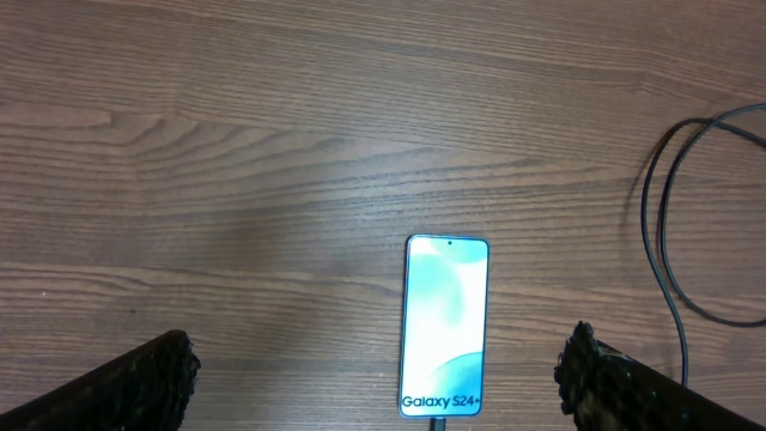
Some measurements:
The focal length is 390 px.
distance from fingertips to the bright phone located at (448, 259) - 26 cm
